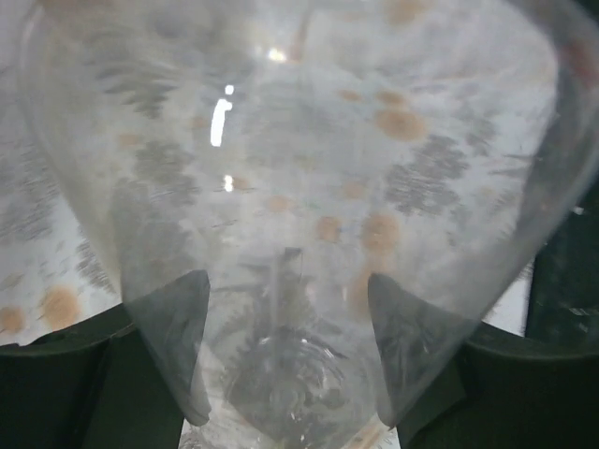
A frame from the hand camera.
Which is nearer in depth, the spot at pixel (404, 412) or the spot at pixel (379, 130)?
Looks like the spot at pixel (404, 412).
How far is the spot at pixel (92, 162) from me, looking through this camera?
Estimated at 28.1 centimetres.
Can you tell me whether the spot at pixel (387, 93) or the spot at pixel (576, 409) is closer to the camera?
I'd say the spot at pixel (576, 409).
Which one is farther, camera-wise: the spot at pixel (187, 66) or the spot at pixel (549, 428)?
It's the spot at pixel (187, 66).
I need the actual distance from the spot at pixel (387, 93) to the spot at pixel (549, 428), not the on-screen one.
It's about 27.7 centimetres.
